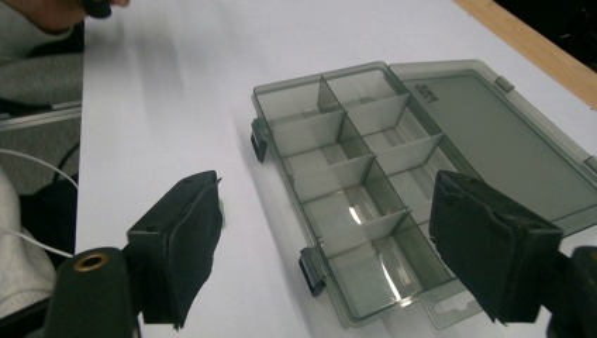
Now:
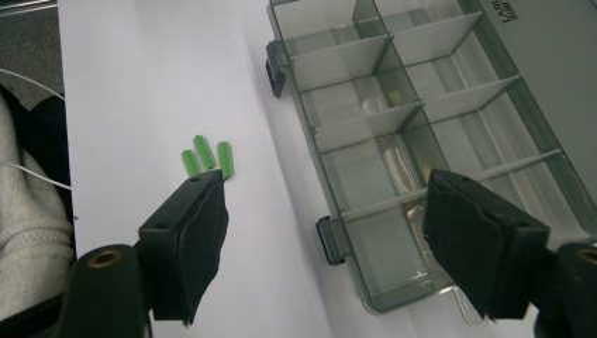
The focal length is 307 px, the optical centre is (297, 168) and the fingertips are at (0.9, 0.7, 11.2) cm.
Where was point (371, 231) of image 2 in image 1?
[346, 265]
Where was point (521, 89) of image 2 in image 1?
[446, 141]
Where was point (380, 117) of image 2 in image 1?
[344, 167]
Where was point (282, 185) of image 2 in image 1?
[267, 231]
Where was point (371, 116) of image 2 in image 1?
[336, 165]
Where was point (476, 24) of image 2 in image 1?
[407, 102]
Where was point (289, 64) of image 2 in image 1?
[270, 133]
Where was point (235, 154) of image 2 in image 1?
[226, 208]
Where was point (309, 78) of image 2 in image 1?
[286, 146]
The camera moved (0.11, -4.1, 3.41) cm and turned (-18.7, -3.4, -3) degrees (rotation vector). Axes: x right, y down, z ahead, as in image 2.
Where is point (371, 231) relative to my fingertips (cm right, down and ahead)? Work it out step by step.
Match in image 1: (346, 265)
Lens distortion: small
With the camera's turn undone = (346, 265) rotated by (18.7, 3.4, 3) degrees = (360, 165)
Parallax in y = 165 - 231 = -66 px
Pixels from centre = 165 - 168 = -3 px
Depth = (focal length · move down - pixels from centre · move ahead) / parallax = (307 · (-4.1) - (-3) · 3.41) / (-66) = (-1258.7 - (-10.23)) / (-66) = -1248.47 / (-66) = 18.9 cm
Right of the camera = (x - centre x) · depth / focal length = (371 - 297) · 18.9 / 307 = 4.6 cm
Down from the camera = (y - centre y) · depth / focal length = (231 - 168) · 18.9 / 307 = 3.9 cm
From the fingertips = (right, down, depth) - fingertips = (4.6, 3.9, 18.9) - (0.9, 0.7, 11.2) = (3.7, 3.2, 7.7) cm
Is that point where the fingertips would close? no
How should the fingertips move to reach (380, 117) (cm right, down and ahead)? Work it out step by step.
Match in image 1: (344, 167)
Lens distortion: small
With the camera's turn undone = (344, 167) rotated by (18.7, 3.4, 3) degrees = (369, 66)
Parallax in y = 66 - 117 = -51 px
Pixels from centre = 66 - 168 = -102 px
Depth = (focal length · move down - pixels from centre · move ahead) / parallax = (307 · (-4.1) - (-102) · 3.41) / (-51) = (-1258.7 - (-347.82)) / (-51) = -910.88 / (-51) = 17.9 cm
Right of the camera = (x - centre x) · depth / focal length = (380 - 297) · 17.9 / 307 = 4.8 cm
Down from the camera = (y - centre y) · depth / focal length = (117 - 168) · 17.9 / 307 = -3.0 cm
From the fingertips = (right, down, depth) - fingertips = (4.8, -3.0, 17.9) - (0.9, 0.7, 11.2) = (3.9, -3.7, 6.7) cm
Is that point where the fingertips would close? no
